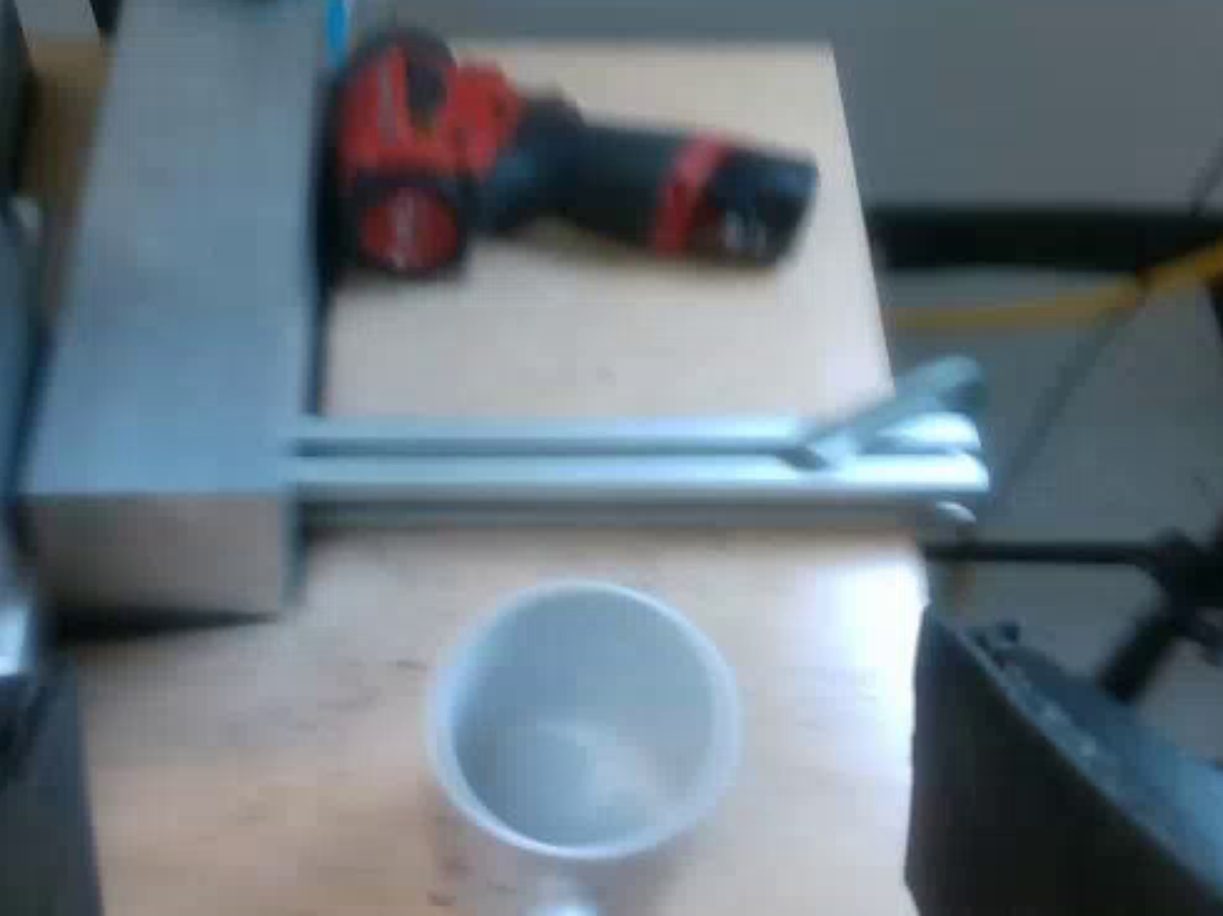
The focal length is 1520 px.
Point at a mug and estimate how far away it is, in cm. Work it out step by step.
Pixel: (587, 707)
Endpoints: (472, 909), (660, 602)
Span in pixels = √((660 - 472)² + (909 - 602)²) = 360 px
Physical span ≈ 10.1 cm
Depth = focal length · physical span / span in pixels = 1520 · 10.1 / 360 = 42.6 cm
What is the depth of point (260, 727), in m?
0.504
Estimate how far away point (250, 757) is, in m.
0.498
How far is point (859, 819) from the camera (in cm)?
49.0
